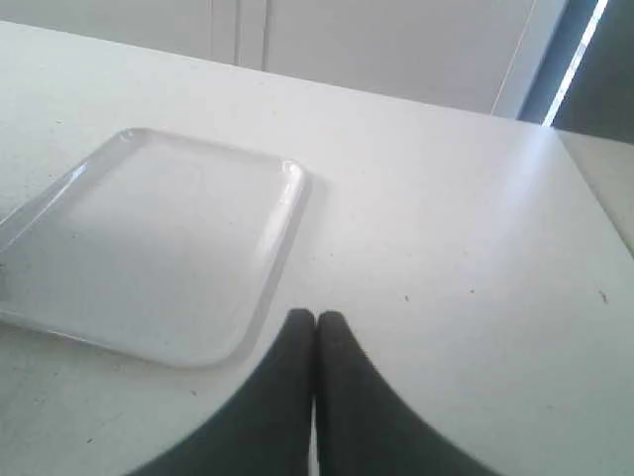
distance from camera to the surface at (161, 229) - 39.5 cm.
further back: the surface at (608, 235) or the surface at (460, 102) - The surface at (460, 102).
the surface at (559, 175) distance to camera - 57.6 cm.
